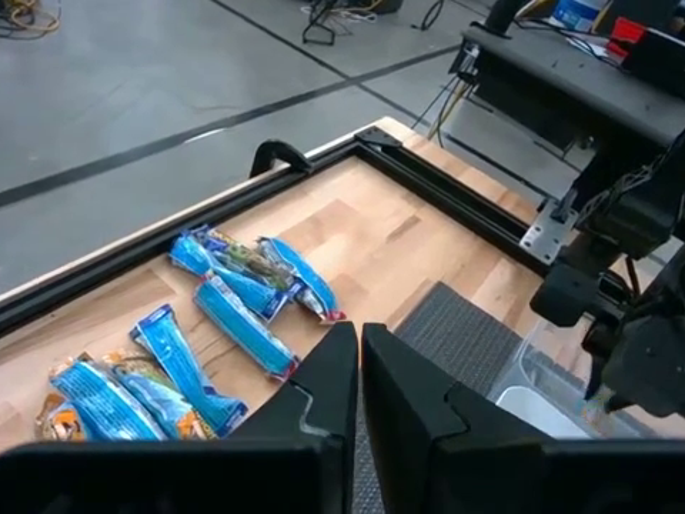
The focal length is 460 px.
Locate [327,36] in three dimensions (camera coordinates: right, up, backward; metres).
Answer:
(-0.118, 1.655, -3.473)

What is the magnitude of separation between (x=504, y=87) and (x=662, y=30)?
42.5 centimetres

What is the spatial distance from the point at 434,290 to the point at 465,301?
41 millimetres

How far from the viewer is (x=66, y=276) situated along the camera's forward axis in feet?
1.313

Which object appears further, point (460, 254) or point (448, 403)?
point (460, 254)

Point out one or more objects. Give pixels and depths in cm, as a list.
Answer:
- black frame rail (425, 180): 71.2 cm

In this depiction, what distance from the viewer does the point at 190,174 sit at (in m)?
1.899

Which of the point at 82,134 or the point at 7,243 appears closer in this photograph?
the point at 7,243

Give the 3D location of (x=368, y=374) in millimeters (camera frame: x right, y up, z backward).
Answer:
(5, -23, -89)

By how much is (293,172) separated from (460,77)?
0.595 m

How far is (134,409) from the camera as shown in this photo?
0.329 m

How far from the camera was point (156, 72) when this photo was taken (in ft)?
7.880

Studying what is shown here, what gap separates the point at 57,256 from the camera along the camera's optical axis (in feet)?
4.663

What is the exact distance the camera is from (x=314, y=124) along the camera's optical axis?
2491 mm

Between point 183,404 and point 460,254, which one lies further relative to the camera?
point 460,254

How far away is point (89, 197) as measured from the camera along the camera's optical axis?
164.0 centimetres

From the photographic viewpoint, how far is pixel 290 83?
2.756m

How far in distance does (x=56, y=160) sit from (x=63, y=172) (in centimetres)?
7.7
